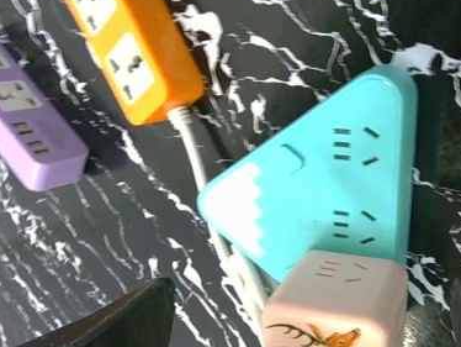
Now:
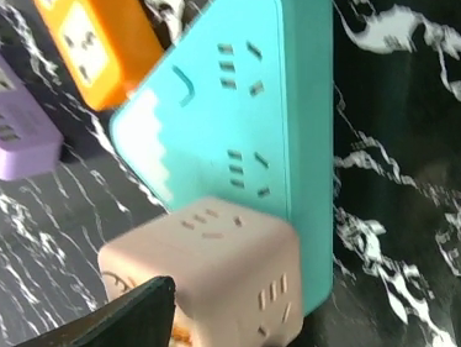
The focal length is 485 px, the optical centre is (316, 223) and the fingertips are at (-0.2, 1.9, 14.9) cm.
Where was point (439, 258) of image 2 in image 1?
[453, 249]
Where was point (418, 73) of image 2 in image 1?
[436, 95]
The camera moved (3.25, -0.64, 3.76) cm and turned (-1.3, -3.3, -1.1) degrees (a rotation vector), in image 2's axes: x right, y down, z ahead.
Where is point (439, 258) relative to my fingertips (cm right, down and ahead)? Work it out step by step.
In image 1: (453, 249)
Lens distortion: small
With the camera's turn undone = (453, 249) rotated by (1.3, 3.3, 1.1) degrees = (483, 241)
Disparity in x = 483 - 439 = 44 px
Pixels from centre = 483 - 316 = 167 px
Depth = (focal length × move right - pixels from centre × move ahead) / disparity = (485 × 3.25 - 167 × 3.76) / 44 = (1576.25 - 627.92) / 44 = 948.33 / 44 = 21.6 cm
Right of the camera = (x - centre x) × depth / focal length = (439 - 316) × 21.6 / 485 = 5.5 cm
Down from the camera = (y - centre y) × depth / focal length = (258 - 223) × 21.6 / 485 = 1.6 cm
From the fingertips = (right, down, depth) - fingertips = (5.5, 1.6, 21.6) - (-0.2, 1.9, 14.9) = (5.7, -0.3, 6.7) cm
Would the fingertips close on that exact spot? no
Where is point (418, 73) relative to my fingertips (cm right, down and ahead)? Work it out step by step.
In image 1: (436, 95)
Lens distortion: small
With the camera's turn undone = (436, 95) rotated by (1.3, 3.3, 1.1) degrees = (470, 84)
Disparity in x = 470 - 418 = 52 px
Pixels from centre = 470 - 316 = 154 px
Depth = (focal length × move right - pixels from centre × move ahead) / disparity = (485 × 3.25 - 154 × 3.76) / 52 = (1576.25 - 579.04) / 52 = 997.21 / 52 = 19.2 cm
Right of the camera = (x - centre x) × depth / focal length = (418 - 316) × 19.2 / 485 = 4.0 cm
Down from the camera = (y - centre y) × depth / focal length = (73 - 223) × 19.2 / 485 = -5.9 cm
From the fingertips = (right, down, depth) - fingertips = (4.0, -5.9, 19.2) - (-0.2, 1.9, 14.9) = (4.2, -7.8, 4.3) cm
Would the fingertips close on that exact spot? no
